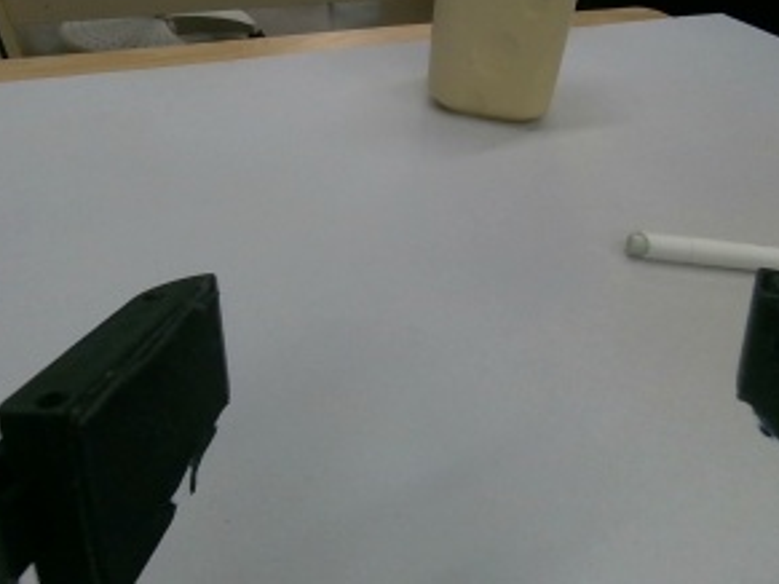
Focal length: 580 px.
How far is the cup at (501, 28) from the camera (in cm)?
34.6
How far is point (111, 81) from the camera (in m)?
0.38
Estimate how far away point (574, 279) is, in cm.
26.9
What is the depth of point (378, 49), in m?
0.47
